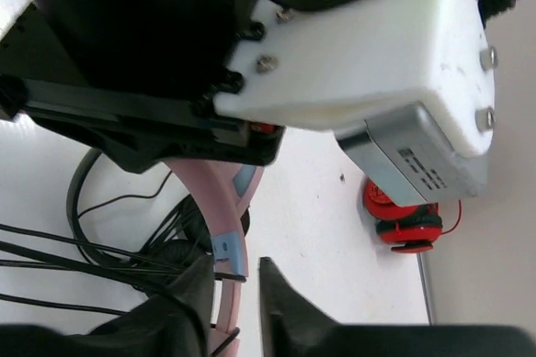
How far left or right of the fingertips is the headphones located at (410, 228), in cm? No need to be exact. -> 23 right
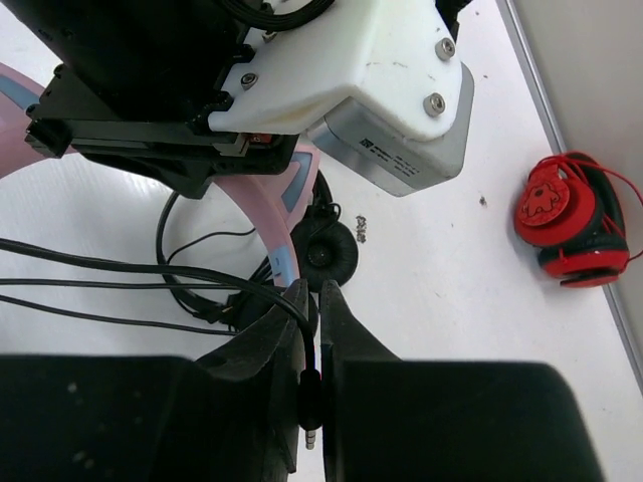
How far left or right of the fingertips is the headphones located at (568, 215), in cm? No need to be exact. -> 26 right
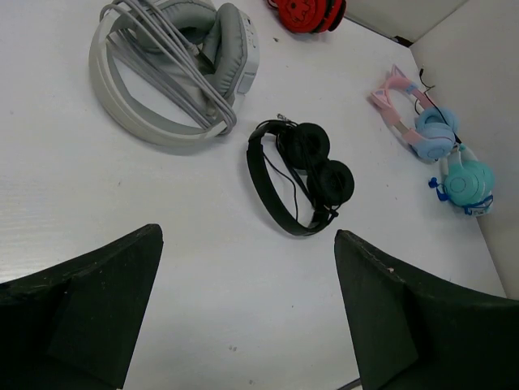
How far left or right of the fingertips is the headphones located at (302, 144), in cm? No need to be exact. -> 6 right
